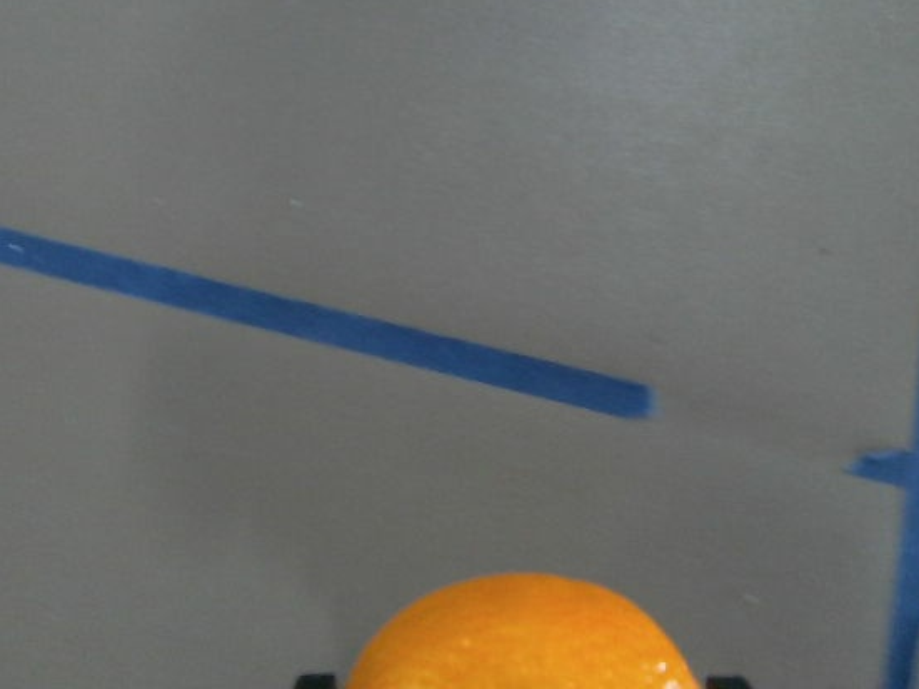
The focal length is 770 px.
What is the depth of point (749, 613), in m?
0.195
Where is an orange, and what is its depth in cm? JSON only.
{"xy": [521, 629], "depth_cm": 14.0}
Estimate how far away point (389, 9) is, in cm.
22.7
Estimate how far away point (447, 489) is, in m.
0.201
